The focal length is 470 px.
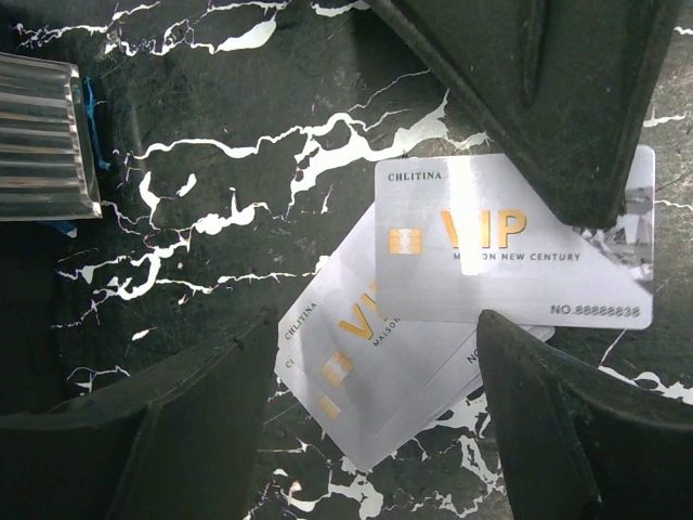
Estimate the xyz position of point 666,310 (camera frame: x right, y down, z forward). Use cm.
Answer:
(9.9, 1.6, 13.6)

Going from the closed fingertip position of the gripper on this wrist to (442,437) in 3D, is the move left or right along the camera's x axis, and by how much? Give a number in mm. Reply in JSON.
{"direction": "right", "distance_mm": 25}

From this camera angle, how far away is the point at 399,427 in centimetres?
16.3

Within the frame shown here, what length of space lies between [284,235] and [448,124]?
74mm

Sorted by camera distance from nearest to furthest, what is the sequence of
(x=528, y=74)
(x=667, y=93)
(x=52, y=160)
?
(x=528, y=74) → (x=667, y=93) → (x=52, y=160)

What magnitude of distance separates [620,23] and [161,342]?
198 mm

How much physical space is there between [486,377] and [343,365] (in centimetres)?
5.3

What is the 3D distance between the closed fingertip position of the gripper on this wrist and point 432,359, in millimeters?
26

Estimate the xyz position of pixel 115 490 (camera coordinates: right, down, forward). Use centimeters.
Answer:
(-3.0, 3.0, 6.3)

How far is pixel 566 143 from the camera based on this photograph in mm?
102

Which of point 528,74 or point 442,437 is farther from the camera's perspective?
point 442,437

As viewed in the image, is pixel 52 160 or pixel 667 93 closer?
pixel 667 93

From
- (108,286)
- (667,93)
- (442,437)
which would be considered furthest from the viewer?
(108,286)

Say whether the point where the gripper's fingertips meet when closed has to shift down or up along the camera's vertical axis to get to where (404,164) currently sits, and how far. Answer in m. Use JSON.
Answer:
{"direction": "up", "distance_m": 0.051}

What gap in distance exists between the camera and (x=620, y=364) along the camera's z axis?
142 millimetres

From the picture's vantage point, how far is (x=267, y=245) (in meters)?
0.19

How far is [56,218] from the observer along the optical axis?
194mm

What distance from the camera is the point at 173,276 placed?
0.20 metres

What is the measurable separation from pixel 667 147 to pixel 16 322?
0.26m

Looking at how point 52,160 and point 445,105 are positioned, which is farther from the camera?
point 52,160

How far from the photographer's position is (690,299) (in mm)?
134

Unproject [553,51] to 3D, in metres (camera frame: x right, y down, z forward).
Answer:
(0.043, -0.044, 0.094)

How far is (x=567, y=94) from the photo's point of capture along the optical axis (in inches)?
3.83

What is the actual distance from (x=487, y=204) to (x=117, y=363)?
176mm

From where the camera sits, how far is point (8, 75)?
18.6 centimetres

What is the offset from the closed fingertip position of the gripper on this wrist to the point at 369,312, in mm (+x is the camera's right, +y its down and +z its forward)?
(-1, -1, 14)

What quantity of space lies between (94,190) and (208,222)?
5.1cm
